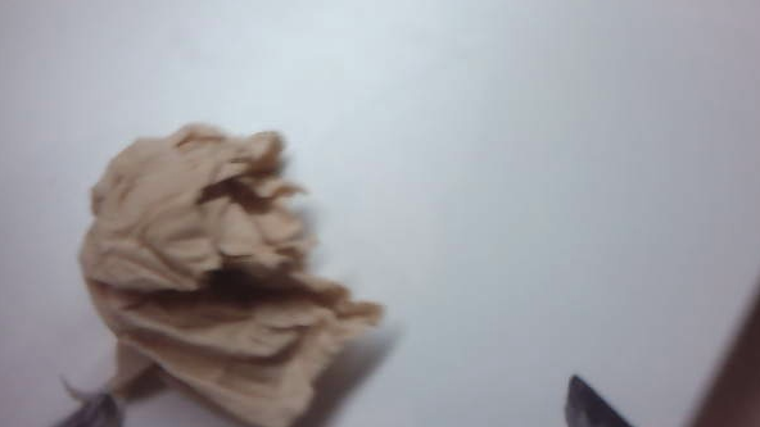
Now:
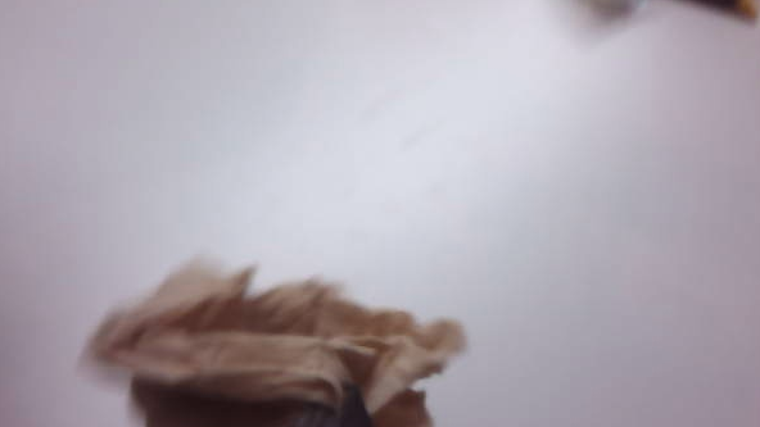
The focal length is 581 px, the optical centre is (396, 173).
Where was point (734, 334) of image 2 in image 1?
[757, 19]
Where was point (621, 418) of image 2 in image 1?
[619, 103]
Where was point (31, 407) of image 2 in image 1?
out of view
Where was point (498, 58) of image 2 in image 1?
out of view
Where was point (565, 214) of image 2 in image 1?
out of view
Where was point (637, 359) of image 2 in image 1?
[642, 45]
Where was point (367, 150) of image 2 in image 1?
out of view
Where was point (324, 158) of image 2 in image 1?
out of view
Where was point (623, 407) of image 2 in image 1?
[622, 92]
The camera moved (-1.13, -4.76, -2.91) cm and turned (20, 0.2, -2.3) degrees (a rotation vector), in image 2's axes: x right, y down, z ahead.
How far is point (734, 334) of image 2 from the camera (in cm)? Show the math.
Same point in image 1: (757, 19)
Lens distortion: small
With the camera's turn undone = (757, 19) rotated by (-20, -0.2, 2.3) degrees = (747, 240)
Disparity in y = 240 - 334 = -94 px
Pixels from centre = 240 - 173 = 67 px
Depth = (focal length * move down - pixels from centre * move ahead) / disparity = (581 * (-4.76) - 67 * (-2.91)) / (-94) = (-2765.56 - (-194.97)) / (-94) = -2570.59 / (-94) = 27.3 cm
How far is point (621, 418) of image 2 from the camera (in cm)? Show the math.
Same point in image 1: (619, 103)
Lens distortion: small
With the camera's turn undone = (619, 103) rotated by (-20, -0.2, 2.3) degrees = (620, 318)
Disparity in y = 318 - 418 = -100 px
Pixels from centre = 318 - 173 = 145 px
Depth = (focal length * move down - pixels from centre * move ahead) / disparity = (581 * (-4.76) - 145 * (-2.91)) / (-100) = (-2765.56 - (-421.95)) / (-100) = -2343.61 / (-100) = 23.4 cm
